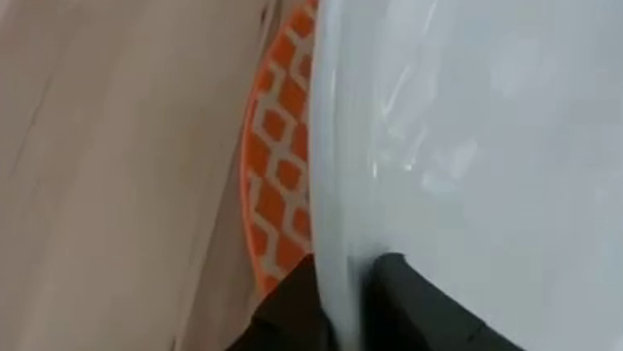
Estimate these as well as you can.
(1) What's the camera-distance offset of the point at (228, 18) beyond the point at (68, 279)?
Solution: 4.9 cm
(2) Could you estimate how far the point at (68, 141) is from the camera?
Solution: 17.1 cm
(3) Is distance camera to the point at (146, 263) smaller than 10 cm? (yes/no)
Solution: no
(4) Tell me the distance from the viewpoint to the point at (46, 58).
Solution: 18.0 cm
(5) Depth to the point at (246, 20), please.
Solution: 20.8 cm
